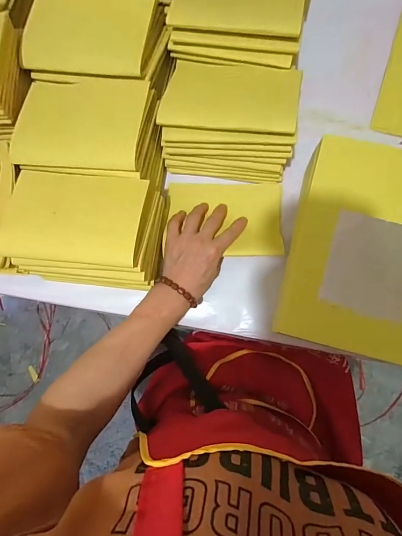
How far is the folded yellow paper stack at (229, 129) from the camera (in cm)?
42.7
